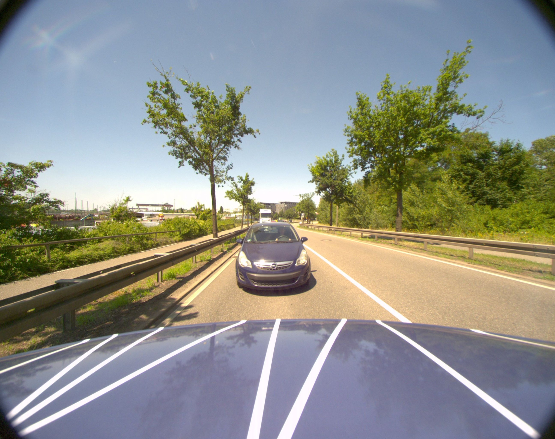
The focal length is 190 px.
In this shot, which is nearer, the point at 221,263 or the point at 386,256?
the point at 221,263

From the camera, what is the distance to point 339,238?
16.1 meters

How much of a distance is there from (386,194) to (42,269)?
122ft

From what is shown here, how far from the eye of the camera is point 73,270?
610cm

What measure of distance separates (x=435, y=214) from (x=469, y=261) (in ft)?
38.7

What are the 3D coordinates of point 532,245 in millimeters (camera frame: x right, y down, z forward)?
(12353, 1141, 9469)

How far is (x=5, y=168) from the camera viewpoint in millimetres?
6359

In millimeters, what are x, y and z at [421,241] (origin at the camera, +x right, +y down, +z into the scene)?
(6125, 852, 8367)

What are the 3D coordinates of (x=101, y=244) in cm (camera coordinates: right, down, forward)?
(-791, 99, 872)

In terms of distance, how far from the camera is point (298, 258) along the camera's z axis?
14.4 ft

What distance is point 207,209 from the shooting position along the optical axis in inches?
1127

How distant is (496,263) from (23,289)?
1331cm

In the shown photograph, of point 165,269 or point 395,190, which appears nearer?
point 165,269

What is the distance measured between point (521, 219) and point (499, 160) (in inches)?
465

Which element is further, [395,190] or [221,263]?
[395,190]

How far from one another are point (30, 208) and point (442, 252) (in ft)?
53.8

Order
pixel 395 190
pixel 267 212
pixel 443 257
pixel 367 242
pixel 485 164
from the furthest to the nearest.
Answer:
1. pixel 267 212
2. pixel 485 164
3. pixel 367 242
4. pixel 395 190
5. pixel 443 257

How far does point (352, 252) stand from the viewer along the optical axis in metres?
9.52

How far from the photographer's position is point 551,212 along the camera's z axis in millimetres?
15240

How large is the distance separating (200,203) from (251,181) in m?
9.62

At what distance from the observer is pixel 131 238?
8.70 metres

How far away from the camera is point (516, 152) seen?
1995 cm

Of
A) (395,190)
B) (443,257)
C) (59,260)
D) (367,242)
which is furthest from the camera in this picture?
(367,242)
